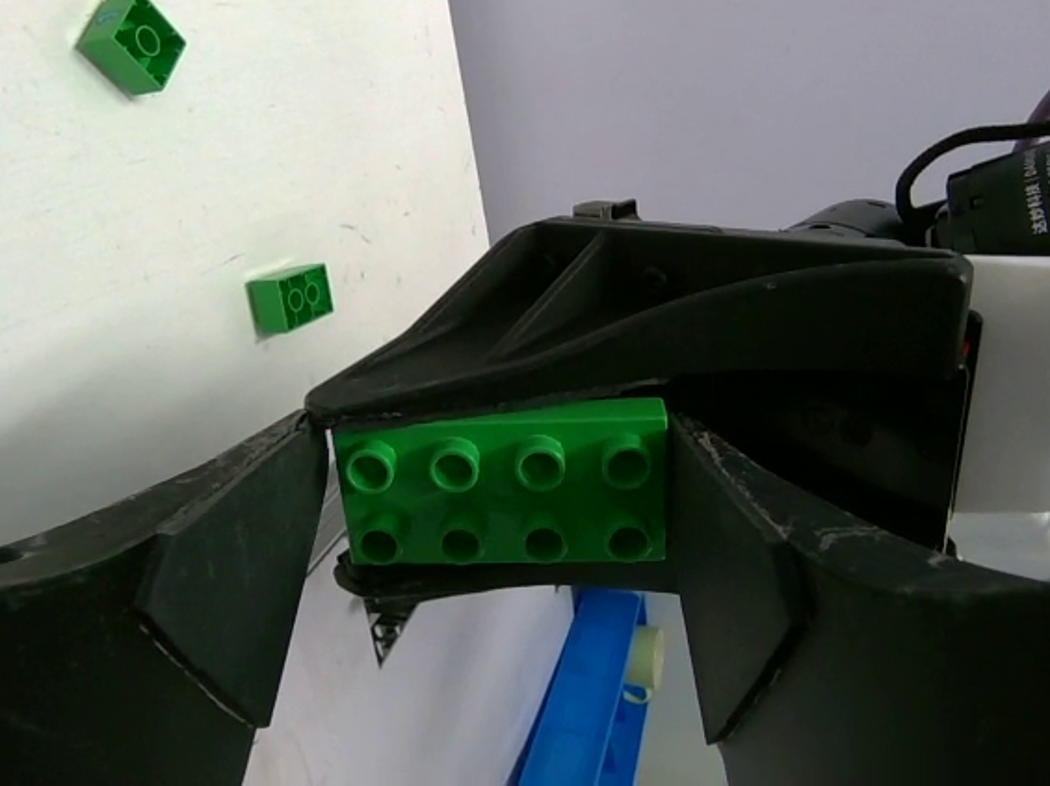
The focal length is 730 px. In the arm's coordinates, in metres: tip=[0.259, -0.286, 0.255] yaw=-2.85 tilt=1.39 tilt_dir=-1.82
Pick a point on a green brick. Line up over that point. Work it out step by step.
Green brick: pixel (558, 484)
Going straight down, the gripper lands: left of the picture
Offset right in the picture ≈ -0.009 m (measured in the arm's xy plane; from this camera angle, the point appears right of the landing spot)
Offset up in the picture ≈ -0.010 m
Picture right, in the arm's axes = (cos(yaw), sin(yaw)) = (cos(-2.85), sin(-2.85)) = (-0.958, -0.287)
Picture up, in the arm's axes = (-sin(yaw), cos(yaw)) = (0.287, -0.958)
Move = offset right × picture right + offset up × picture up = -0.009 × (-0.958, -0.287) + (-0.010) × (0.287, -0.958) = (0.006, 0.012) m
Target = tip + move = (0.259, -0.286) + (0.006, 0.012) = (0.265, -0.274) m
Length of the move = √(0.006² + 0.012²) = 0.013 m
Lined up before the move (within 0.02 m)? 0.013 < 0.02, so yes
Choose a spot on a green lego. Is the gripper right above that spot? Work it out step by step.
Green lego: pixel (129, 41)
Going straight down, the gripper lands: left of the picture
Offset right in the picture ≈ 0.087 m
Offset up in the picture ≈ 0.173 m
Picture right, in the arm's axes = (cos(yaw), sin(yaw)) = (cos(-2.85), sin(-2.85)) = (-0.958, -0.287)
Picture up, in the arm's axes = (-sin(yaw), cos(yaw)) = (0.287, -0.958)
Move = offset right × picture right + offset up × picture up = 0.087 × (-0.958, -0.287) + 0.173 × (0.287, -0.958) = (-0.034, -0.191) m
Target = tip + move = (0.259, -0.286) + (-0.034, -0.191) = (0.225, -0.477) m
Length of the move = √((-0.034)² + (-0.191)²) = 0.194 m
Lined up (within 0.02 m)? 0.194 ≥ 0.02, so no
